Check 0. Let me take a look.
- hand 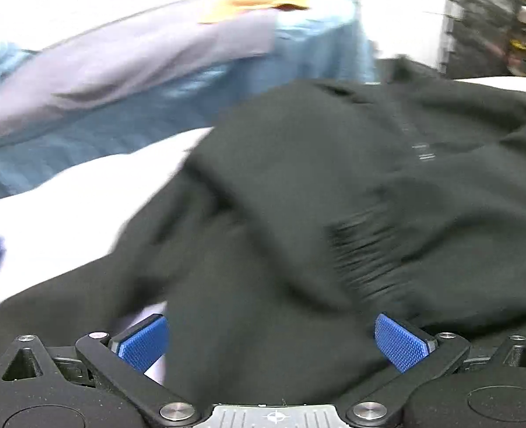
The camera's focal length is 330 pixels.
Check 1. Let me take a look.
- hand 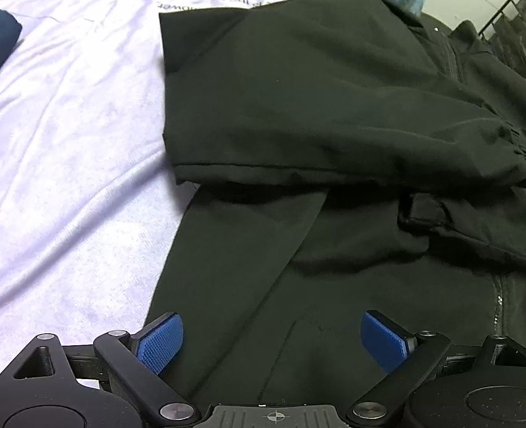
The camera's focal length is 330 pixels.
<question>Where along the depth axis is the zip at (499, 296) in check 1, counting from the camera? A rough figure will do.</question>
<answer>approximately 23 centimetres</answer>
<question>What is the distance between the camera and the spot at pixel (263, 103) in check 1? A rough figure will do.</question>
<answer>approximately 22 centimetres</answer>
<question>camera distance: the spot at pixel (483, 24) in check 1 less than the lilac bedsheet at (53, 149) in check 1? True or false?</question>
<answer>false</answer>
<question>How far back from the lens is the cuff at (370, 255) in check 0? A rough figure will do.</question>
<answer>approximately 21 centimetres</answer>
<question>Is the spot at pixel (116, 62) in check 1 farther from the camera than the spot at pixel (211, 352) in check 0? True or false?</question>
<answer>true</answer>
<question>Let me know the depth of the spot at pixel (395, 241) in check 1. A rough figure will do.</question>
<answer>approximately 22 centimetres</answer>
